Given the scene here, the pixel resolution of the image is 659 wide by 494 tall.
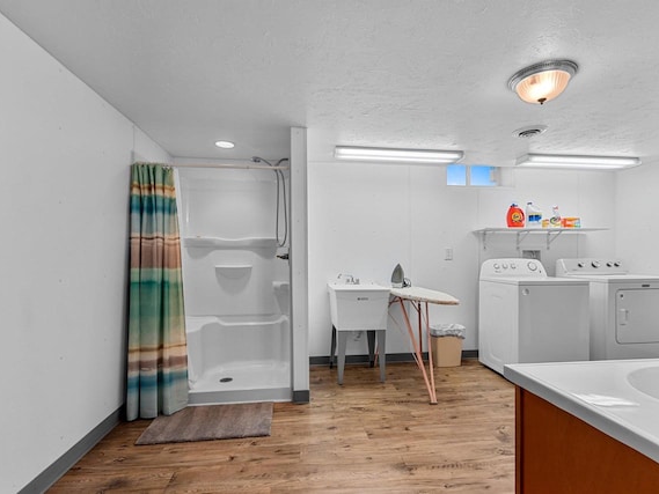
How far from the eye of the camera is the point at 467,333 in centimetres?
390

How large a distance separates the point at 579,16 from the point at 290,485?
2.39 m

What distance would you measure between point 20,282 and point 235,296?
2107 millimetres

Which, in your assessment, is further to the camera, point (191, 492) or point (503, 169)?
point (503, 169)

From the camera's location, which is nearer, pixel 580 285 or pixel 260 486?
pixel 260 486

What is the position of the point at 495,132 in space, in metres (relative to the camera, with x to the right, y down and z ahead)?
(1.30, -0.90, 2.86)

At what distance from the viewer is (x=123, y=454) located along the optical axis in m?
2.12

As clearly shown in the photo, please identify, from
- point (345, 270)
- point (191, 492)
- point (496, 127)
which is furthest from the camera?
point (345, 270)

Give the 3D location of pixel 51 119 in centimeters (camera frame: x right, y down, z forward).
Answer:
(-132, -61, 183)

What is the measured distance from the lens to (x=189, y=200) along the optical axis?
373 cm

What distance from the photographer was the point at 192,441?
223cm

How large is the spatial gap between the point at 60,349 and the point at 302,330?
143 centimetres

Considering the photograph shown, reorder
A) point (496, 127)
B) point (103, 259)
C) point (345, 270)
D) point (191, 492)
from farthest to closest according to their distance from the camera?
point (345, 270)
point (496, 127)
point (103, 259)
point (191, 492)

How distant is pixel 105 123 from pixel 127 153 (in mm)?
328

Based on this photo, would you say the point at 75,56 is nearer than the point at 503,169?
Yes

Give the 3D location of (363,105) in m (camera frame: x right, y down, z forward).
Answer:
(0.22, -0.90, 2.35)

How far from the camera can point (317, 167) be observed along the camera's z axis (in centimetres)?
378

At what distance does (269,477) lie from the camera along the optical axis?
1863 millimetres

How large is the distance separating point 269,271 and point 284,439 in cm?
178

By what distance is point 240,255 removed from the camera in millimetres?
3723

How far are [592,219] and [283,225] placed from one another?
3.45 metres

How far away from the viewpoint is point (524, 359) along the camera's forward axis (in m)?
3.08

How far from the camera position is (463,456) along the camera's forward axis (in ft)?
6.60
